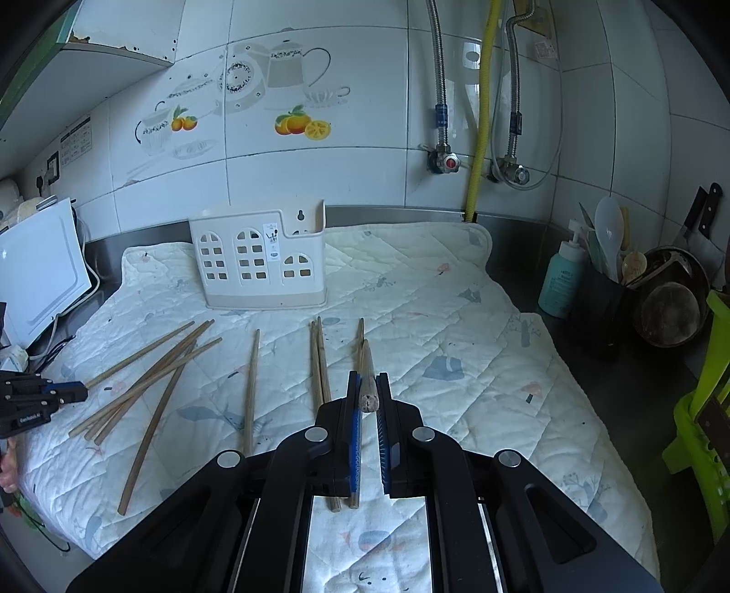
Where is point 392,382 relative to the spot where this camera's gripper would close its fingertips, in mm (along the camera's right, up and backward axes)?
(26, -35, -142)

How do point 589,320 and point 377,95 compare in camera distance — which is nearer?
point 589,320

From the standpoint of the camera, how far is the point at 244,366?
286 mm

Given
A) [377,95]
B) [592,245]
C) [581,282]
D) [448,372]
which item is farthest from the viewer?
[377,95]

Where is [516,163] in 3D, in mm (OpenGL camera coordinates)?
(297, 288, -434)

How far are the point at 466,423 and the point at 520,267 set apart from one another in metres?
0.421

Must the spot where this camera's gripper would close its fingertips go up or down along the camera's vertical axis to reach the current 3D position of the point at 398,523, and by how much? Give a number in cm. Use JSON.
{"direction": "down", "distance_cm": 11.0}

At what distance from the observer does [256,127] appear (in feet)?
1.300

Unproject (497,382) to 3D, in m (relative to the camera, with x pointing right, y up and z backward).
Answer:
(0.139, -0.075, -0.265)

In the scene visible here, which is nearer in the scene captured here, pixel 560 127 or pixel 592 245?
pixel 592 245

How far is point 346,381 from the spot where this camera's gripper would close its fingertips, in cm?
14.9

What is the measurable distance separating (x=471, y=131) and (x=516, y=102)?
0.357ft

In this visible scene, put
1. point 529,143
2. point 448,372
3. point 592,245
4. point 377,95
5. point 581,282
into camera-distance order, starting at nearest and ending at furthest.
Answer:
point 448,372, point 592,245, point 581,282, point 377,95, point 529,143

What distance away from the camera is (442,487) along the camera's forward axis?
0.055 meters

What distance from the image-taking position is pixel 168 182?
1.407 feet

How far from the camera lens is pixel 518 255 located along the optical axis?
0.505 meters

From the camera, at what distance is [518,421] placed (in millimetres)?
219

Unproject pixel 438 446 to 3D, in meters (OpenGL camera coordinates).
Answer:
(0.021, -0.038, -0.071)

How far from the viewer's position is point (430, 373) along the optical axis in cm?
28.1

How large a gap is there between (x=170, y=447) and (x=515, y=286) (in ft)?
1.872

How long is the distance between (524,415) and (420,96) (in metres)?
0.500

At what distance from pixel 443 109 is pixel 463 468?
1.593 feet

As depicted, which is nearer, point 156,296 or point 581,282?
point 581,282

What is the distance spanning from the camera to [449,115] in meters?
0.392

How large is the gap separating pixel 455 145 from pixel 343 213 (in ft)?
0.791

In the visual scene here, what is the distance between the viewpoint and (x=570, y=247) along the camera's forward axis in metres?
0.347

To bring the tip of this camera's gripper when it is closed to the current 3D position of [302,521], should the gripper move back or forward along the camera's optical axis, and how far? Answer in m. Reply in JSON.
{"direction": "back", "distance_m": 0.082}
